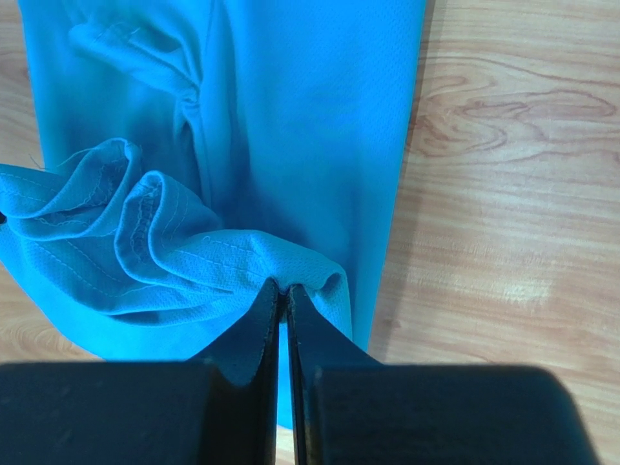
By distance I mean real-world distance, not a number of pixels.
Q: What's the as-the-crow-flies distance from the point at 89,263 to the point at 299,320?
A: 116 millimetres
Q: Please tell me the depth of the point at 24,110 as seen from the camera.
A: 237 millimetres
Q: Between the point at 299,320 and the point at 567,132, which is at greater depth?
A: the point at 567,132
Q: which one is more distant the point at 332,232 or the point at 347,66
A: the point at 332,232
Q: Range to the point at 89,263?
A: 172 millimetres
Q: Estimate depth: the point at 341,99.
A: 180 millimetres
